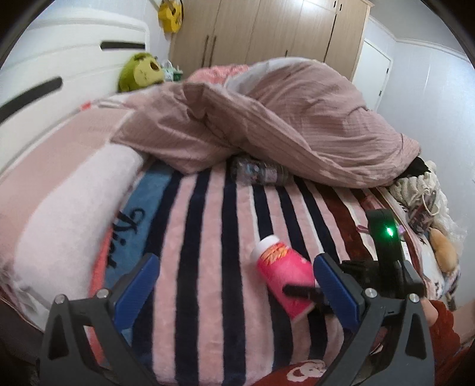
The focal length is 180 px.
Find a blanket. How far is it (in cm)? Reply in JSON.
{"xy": [304, 118], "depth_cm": 47.3}
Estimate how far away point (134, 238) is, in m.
0.275
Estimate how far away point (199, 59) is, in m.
1.496
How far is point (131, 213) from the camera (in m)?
0.309
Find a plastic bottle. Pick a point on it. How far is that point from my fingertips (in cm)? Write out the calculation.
Where the fingertips would meet: at (236, 247), depth ≈ 13.1 cm
Plastic bottle: at (249, 170), depth ≈ 43.7 cm
Forward = object depth − fingertip depth = 43.7 − 13.1 = 30.6 cm
Right of the fingertips ≈ 3.2 cm
Down from the fingertips ≈ -10.6 cm
Distance = √(forward² + right² + down²) = √(30.6² + 3.2² + (-10.6)²) = 32.5 cm
